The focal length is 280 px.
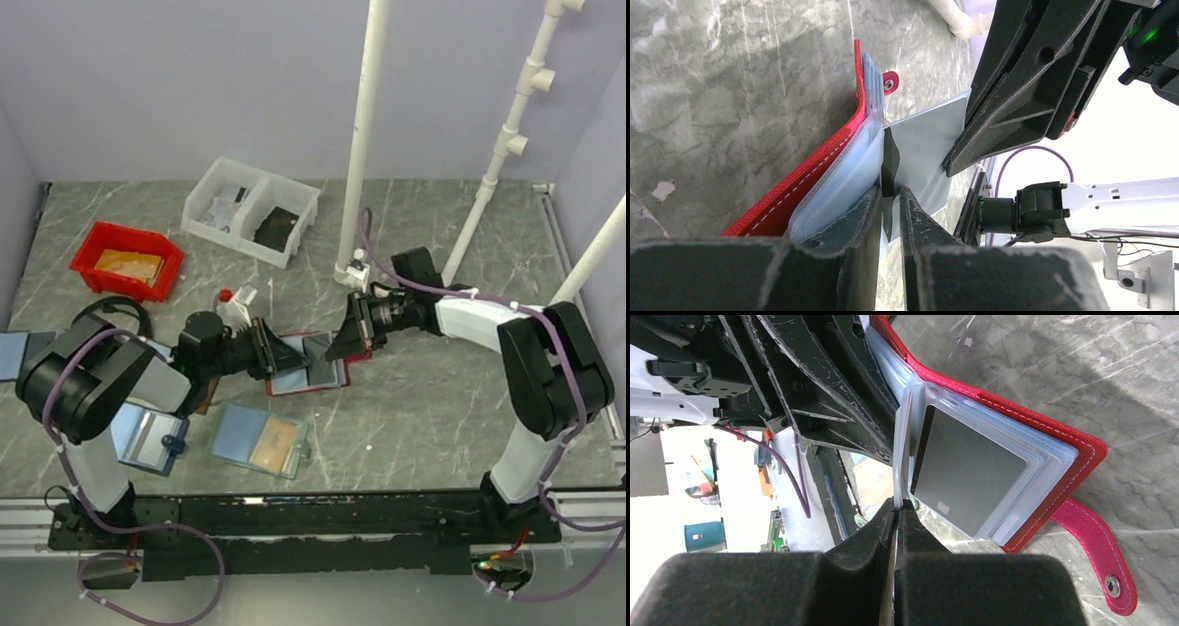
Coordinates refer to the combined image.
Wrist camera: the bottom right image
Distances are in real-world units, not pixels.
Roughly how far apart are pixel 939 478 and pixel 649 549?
3.15 meters

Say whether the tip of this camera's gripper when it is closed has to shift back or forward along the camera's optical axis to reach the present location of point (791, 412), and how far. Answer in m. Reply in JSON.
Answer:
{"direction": "forward", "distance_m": 0.028}

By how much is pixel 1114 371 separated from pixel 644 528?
3.27 meters

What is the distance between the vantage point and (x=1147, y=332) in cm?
12.0

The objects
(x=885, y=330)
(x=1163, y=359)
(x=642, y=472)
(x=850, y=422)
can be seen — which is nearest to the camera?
(x=1163, y=359)

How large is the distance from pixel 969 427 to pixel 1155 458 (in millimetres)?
83

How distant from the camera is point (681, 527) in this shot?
248.4 cm

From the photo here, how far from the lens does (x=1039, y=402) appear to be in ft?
0.53

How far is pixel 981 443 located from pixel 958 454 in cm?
1.3

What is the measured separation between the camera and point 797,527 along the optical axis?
2.249 ft

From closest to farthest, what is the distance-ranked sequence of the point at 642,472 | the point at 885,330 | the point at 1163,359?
the point at 1163,359, the point at 885,330, the point at 642,472

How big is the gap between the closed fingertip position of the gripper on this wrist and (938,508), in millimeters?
22

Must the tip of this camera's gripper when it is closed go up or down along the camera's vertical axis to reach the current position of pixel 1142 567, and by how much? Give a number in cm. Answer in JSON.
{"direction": "down", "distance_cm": 2.7}

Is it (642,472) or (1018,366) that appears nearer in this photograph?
(1018,366)

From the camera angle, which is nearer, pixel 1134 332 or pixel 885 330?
pixel 1134 332

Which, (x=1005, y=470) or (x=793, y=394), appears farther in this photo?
(x=793, y=394)

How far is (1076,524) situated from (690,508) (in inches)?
128.58

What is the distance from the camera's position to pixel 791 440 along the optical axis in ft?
2.12

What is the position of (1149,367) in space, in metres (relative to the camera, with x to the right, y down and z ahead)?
(0.104, -0.044, 0.121)

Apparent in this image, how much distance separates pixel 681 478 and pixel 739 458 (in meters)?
0.53

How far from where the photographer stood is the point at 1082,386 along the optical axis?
0.14 m

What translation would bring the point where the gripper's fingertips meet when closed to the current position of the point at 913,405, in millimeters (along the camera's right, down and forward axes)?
(8, -49, -12)

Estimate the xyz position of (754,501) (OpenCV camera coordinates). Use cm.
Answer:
(-155.3, 32.9, 281.2)

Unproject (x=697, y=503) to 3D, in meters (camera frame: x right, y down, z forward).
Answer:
(-2.018, 0.323, 2.640)

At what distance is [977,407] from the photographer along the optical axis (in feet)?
0.40

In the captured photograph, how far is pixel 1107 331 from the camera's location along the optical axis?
13.2 centimetres

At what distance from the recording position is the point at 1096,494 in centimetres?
14.2
